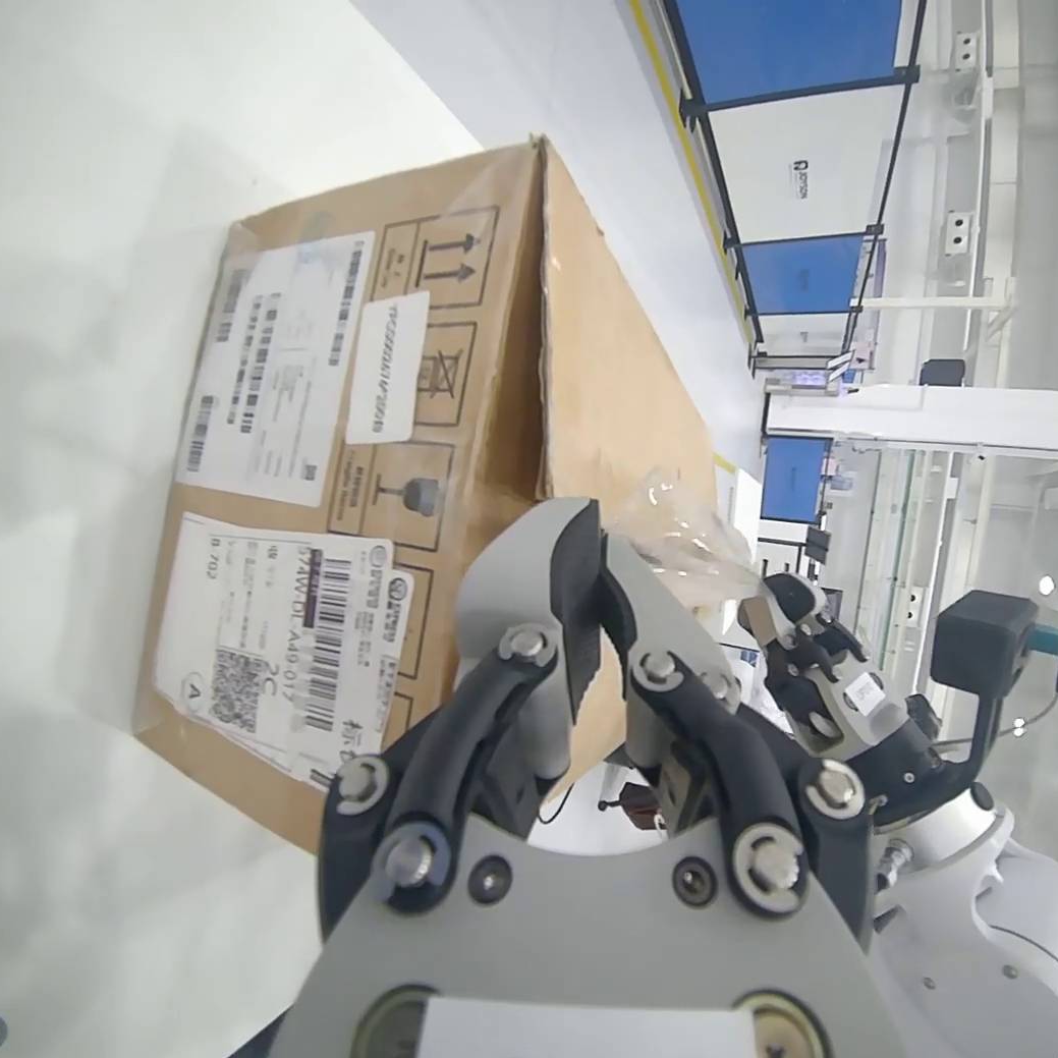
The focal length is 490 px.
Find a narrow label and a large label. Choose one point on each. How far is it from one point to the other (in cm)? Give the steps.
Narrow label: pixel (393, 368), depth ≈ 15.7 cm
Large label: pixel (274, 354), depth ≈ 18.3 cm
Gap across the image ≈ 6.0 cm
Depth gap = 18.3 − 15.7 = 2.6 cm
Straight-line distance = √(gap across the image² + depth gap²) = √(6.0² + 2.6²) = 6.5 cm
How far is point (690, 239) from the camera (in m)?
2.969
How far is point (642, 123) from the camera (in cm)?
206.9
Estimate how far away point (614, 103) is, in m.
1.808
